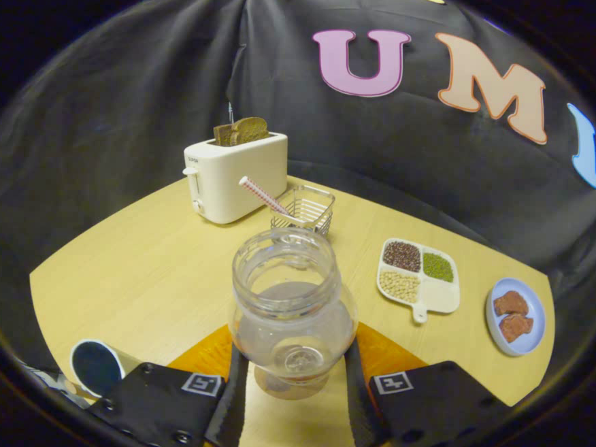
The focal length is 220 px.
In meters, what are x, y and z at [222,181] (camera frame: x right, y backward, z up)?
(-0.140, -0.392, 0.090)

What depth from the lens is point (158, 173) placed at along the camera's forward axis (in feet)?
2.22

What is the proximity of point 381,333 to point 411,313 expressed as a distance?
6.1 cm

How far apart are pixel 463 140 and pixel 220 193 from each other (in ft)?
1.94

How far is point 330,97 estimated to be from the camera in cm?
58.3

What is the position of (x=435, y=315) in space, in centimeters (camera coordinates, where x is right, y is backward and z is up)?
(20.4, -25.8, -15.3)

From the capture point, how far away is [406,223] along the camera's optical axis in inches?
17.64

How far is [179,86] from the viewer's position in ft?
1.83

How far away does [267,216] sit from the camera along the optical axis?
0.47 metres

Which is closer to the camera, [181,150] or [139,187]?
[139,187]

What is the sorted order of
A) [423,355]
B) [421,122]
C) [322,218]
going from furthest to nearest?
[421,122] > [322,218] > [423,355]

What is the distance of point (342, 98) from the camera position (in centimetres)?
56.3

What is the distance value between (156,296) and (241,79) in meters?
0.94

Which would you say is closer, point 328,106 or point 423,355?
point 423,355

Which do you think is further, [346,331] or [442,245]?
[442,245]

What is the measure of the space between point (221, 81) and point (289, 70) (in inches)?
12.07

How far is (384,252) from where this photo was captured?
356 mm

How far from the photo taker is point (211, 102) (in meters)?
0.72

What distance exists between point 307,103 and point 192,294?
0.70 metres

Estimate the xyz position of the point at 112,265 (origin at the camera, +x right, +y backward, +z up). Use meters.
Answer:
(-0.390, -0.339, -0.091)

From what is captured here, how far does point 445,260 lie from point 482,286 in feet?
0.34

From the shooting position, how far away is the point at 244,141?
43.1 centimetres

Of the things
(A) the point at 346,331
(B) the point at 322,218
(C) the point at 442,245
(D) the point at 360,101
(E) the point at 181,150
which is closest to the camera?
(A) the point at 346,331
